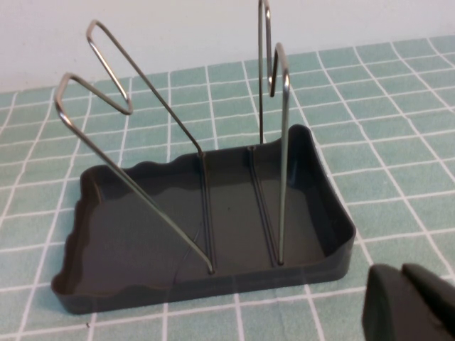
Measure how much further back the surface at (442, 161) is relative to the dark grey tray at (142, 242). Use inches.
Around 2.1 inches deeper.
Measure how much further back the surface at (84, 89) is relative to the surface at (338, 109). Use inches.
Around 3.0 inches deeper.
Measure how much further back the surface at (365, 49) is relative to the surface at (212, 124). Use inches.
Around 4.0 inches deeper.
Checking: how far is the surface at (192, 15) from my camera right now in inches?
About 21.1 inches from the camera.
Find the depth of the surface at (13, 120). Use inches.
Somewhere near 20.0 inches.
